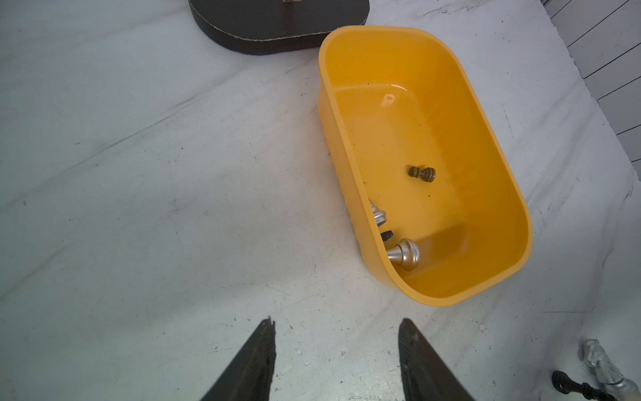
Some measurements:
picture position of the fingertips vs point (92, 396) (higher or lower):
Higher.
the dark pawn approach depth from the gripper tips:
17.7 cm.
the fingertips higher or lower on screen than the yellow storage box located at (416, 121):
Lower.
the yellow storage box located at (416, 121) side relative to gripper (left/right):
Right.
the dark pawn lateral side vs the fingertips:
Right.
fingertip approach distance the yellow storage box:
23.0 cm.
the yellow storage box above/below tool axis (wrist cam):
4.3 cm up.
